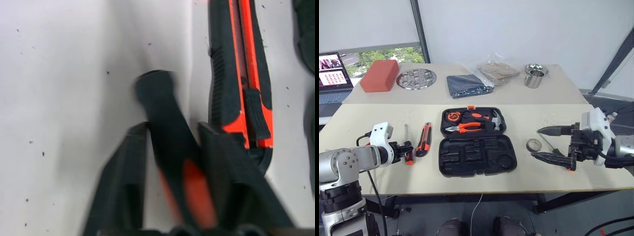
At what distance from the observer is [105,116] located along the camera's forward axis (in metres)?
0.10

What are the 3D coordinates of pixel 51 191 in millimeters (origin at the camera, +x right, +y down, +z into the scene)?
(-52, 36, 95)

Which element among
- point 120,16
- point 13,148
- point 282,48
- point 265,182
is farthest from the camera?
point 282,48

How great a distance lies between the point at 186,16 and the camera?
0.407 ft

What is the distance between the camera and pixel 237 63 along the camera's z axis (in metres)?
0.12

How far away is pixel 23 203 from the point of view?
91 mm

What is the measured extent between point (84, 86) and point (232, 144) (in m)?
0.08

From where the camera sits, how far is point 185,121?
0.309ft

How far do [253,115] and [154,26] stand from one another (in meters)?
0.08

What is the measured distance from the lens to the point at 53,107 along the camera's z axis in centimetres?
9.9

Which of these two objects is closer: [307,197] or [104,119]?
[104,119]

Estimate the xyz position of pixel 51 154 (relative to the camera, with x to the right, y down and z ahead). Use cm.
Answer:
(-5.3, 1.8, 9.7)

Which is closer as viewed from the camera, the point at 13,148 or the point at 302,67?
the point at 13,148

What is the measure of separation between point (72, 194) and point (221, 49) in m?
0.12

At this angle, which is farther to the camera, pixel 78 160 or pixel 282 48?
pixel 282 48

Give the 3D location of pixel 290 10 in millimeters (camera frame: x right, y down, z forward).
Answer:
(101, -83, 146)

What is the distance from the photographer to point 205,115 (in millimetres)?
118

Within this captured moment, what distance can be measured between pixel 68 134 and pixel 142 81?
0.05m

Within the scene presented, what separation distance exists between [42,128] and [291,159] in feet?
0.50

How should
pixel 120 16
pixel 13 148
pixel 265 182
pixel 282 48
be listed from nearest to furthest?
pixel 265 182 → pixel 13 148 → pixel 120 16 → pixel 282 48

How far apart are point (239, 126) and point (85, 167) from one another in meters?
0.09

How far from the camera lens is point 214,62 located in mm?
125

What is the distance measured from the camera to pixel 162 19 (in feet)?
0.39
